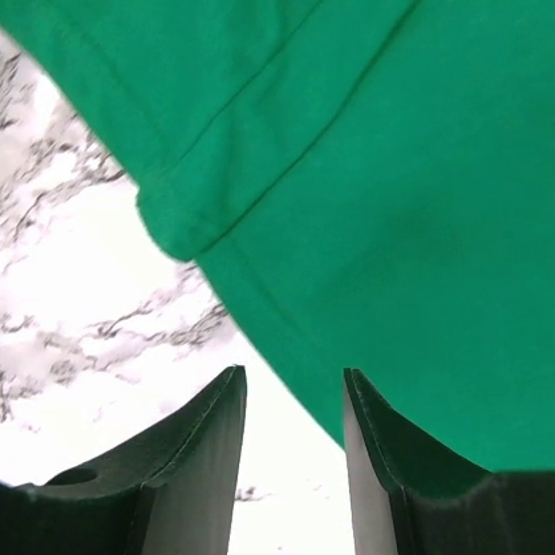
### Are my finger tips less than 0.042 metres off from the green fabric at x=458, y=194? Yes or no?
no

